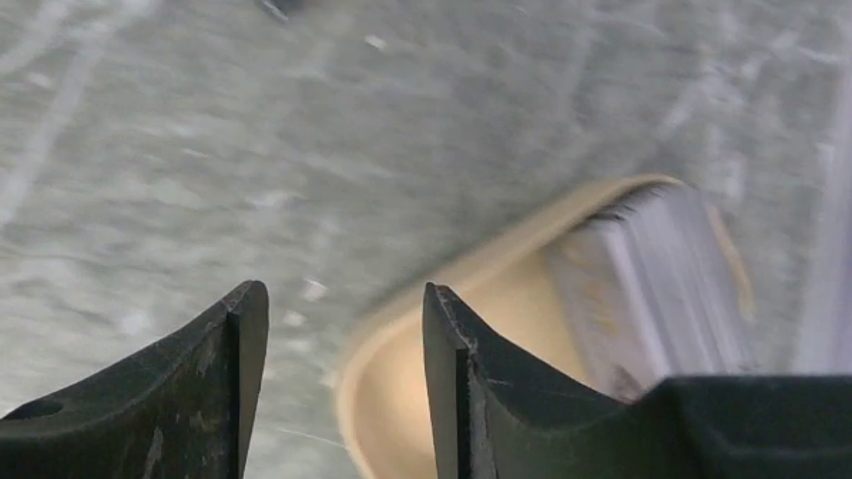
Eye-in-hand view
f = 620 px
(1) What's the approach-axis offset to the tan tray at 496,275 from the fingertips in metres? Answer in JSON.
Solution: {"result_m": 0.085}
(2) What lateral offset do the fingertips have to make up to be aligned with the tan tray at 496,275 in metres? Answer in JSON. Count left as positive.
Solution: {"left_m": -0.066}
